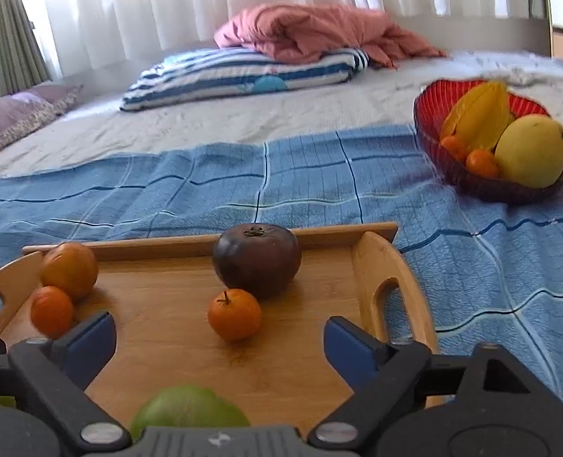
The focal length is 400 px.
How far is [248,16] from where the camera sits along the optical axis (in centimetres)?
105.9

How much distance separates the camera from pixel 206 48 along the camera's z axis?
1.47 m

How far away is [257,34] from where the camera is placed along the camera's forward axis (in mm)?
1015

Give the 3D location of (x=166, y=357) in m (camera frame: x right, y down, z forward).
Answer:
(-0.075, 0.088, 0.253)

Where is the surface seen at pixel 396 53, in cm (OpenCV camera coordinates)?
(41.2, -59.3, 125.6)

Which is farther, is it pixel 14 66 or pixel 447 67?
pixel 14 66

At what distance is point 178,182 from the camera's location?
1.670 ft

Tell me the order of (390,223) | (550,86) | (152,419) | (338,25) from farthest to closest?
(338,25) → (550,86) → (390,223) → (152,419)

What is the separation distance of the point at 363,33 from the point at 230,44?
42.8 centimetres

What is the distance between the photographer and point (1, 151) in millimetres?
1050

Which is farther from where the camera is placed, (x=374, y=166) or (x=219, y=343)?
(x=374, y=166)

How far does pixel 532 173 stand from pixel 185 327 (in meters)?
0.37

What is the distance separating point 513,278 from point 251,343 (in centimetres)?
21.1

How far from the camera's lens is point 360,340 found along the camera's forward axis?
0.11m

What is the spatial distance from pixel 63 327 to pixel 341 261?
227 mm

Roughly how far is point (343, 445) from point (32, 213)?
0.56 metres

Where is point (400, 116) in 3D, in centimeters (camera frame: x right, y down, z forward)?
(22.2, -20.2, 69.9)

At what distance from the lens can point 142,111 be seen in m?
1.09

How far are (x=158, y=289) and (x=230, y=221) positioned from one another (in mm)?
120

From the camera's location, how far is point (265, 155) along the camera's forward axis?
1.881 ft

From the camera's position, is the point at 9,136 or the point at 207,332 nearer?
the point at 207,332

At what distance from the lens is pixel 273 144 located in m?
0.59

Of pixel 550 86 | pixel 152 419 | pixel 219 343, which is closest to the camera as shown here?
pixel 152 419
